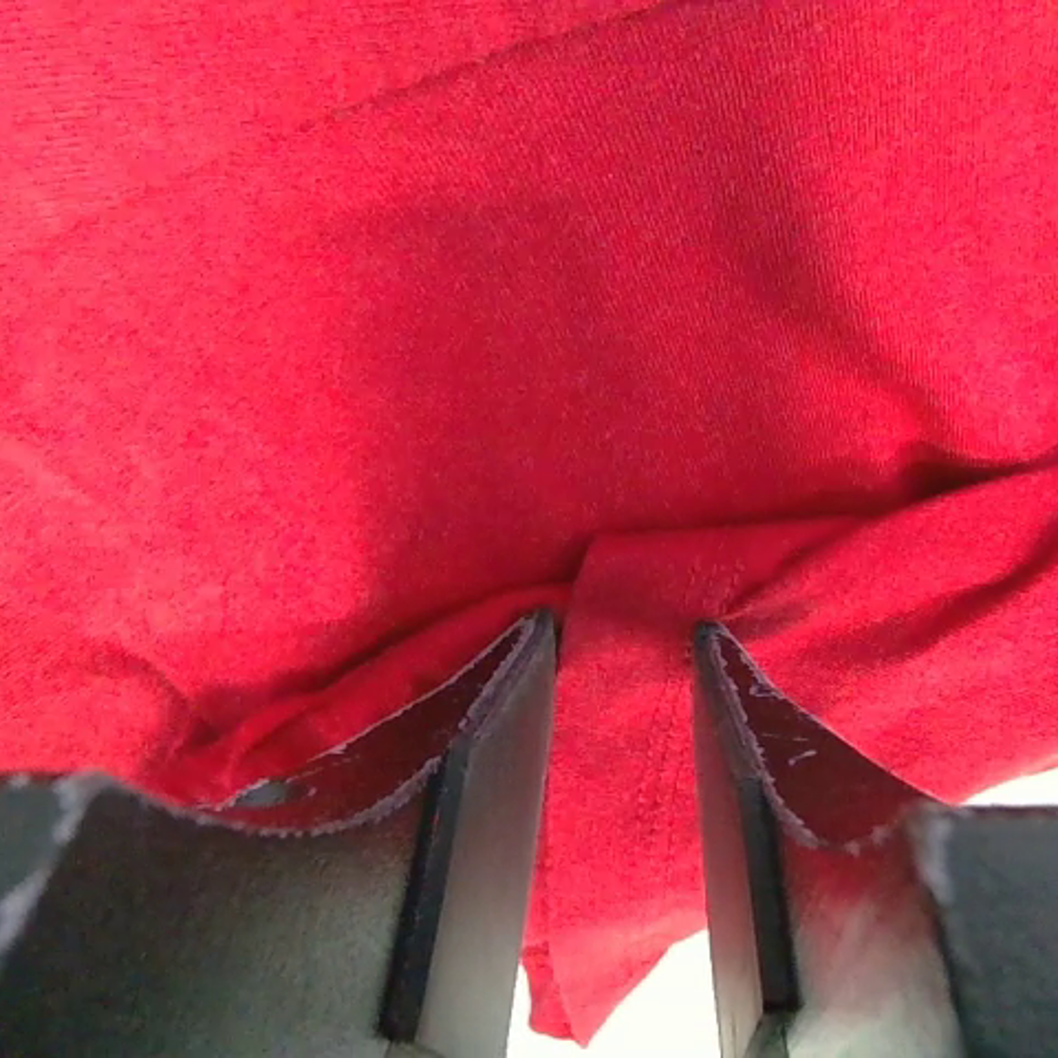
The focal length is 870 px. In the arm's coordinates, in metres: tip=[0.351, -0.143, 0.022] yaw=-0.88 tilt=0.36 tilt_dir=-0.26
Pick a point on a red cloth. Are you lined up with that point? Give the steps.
Red cloth: pixel (847, 329)
Spot straight below the gripper: (621, 637)
Error right in the picture ≈ 0.035 m
Error up in the picture ≈ 0.053 m
Picture right, in the arm's axes = (cos(yaw), sin(yaw)) = (cos(-0.88), sin(-0.88)) = (0.637, -0.771)
Picture up, in the arm's axes = (-sin(yaw), cos(yaw)) = (0.771, 0.637)
Move = error right × picture right + error up × picture up = 0.035 × (0.637, -0.771) + 0.053 × (0.771, 0.637) = (0.063, 0.007) m
Target = tip + move = (0.351, -0.143) + (0.063, 0.007) = (0.414, -0.136) m
Length of the move = √(0.063² + 0.007²) = 0.063 m
Lined up (within 0.02 m)? 0.063 ≥ 0.02, so no
